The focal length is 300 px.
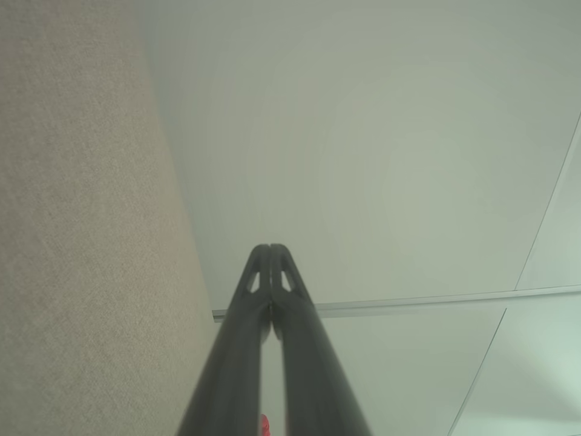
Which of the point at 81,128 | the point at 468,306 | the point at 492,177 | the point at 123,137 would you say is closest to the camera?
the point at 81,128

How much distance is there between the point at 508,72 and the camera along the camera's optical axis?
24.55 inches

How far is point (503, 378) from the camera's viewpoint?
41.83 inches

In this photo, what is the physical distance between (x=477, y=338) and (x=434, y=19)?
3.078 feet

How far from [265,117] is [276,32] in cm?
16.8

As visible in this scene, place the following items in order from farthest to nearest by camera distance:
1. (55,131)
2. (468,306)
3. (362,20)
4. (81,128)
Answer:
(468,306) → (362,20) → (81,128) → (55,131)

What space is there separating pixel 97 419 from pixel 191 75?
0.634 metres

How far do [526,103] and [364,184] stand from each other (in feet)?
1.216

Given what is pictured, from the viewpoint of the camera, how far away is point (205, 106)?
0.665 m

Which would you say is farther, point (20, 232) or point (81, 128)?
point (81, 128)

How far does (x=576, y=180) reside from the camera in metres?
0.712

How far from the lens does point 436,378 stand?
3.565 ft

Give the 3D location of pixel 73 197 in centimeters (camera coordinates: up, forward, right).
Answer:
(1.4, 19.0, -14.5)

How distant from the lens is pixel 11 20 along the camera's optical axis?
0.504 feet

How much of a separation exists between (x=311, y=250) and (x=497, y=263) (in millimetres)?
512

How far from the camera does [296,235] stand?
2.712 feet

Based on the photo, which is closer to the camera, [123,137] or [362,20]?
[123,137]

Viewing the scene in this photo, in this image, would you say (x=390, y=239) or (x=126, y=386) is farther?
(x=390, y=239)

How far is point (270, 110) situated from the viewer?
0.679 meters

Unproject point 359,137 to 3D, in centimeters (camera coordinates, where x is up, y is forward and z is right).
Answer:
(18.7, 71.1, 15.9)

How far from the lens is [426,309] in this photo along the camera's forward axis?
3.041ft

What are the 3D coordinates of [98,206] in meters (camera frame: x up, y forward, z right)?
(0.009, 0.217, -0.146)

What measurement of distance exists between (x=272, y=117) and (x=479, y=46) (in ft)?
1.439
